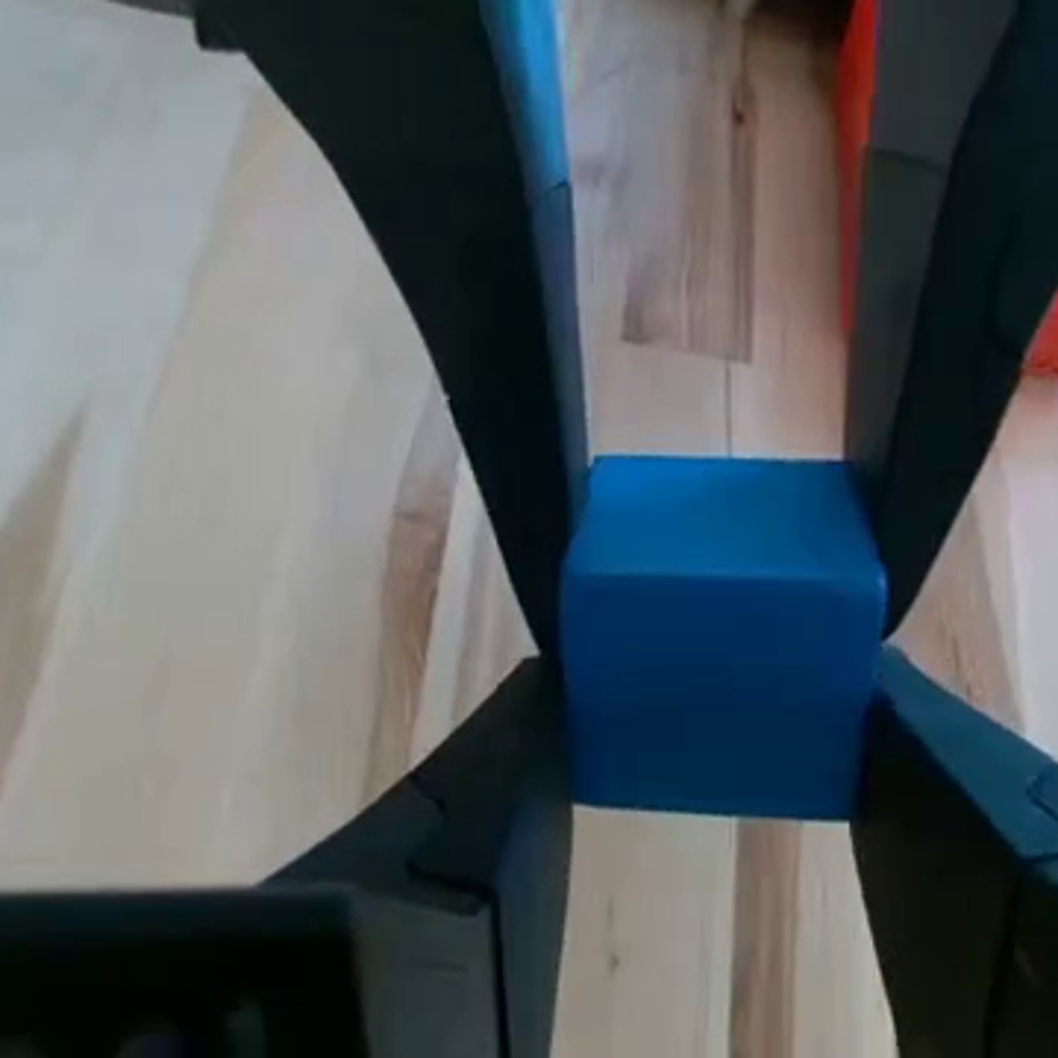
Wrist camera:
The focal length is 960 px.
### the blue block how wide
roughly 0.030m

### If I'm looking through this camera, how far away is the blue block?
roughly 0.088m

